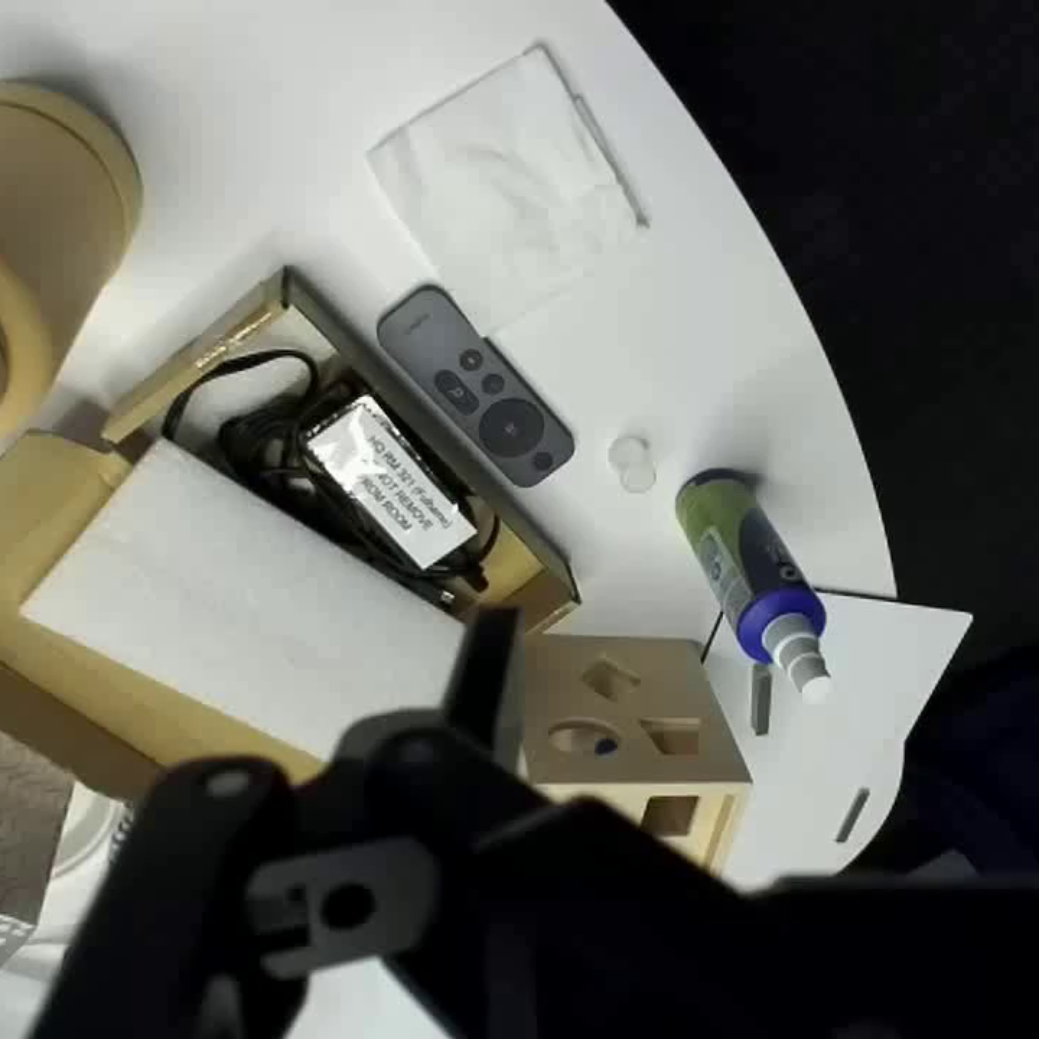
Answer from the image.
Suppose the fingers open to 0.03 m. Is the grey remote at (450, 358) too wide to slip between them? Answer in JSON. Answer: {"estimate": true}
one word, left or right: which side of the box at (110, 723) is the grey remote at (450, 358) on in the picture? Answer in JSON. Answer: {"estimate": "right"}
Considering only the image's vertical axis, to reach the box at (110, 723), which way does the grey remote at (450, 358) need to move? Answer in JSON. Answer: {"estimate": "down"}
